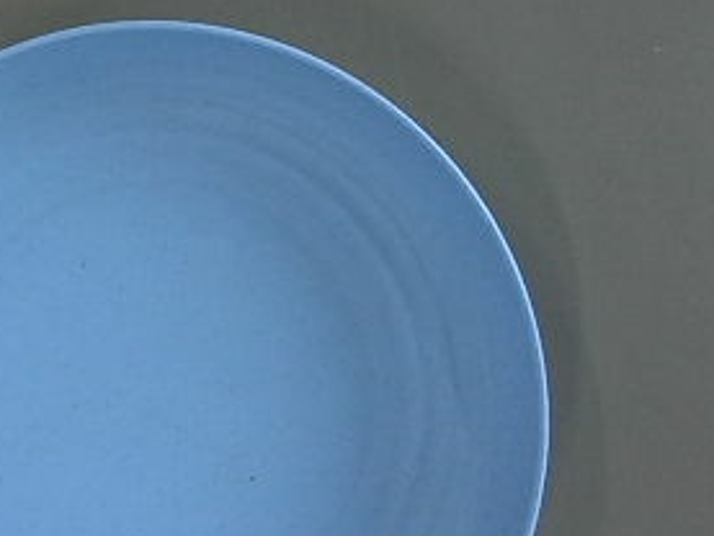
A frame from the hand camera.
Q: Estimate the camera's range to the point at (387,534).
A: 36.6 cm
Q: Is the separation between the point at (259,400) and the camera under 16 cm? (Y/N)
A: N
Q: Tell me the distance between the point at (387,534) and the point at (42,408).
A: 10.9 cm
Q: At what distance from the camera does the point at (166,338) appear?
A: 36.3 cm
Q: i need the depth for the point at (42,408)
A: 35.9 cm
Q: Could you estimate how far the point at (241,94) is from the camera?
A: 35.4 cm
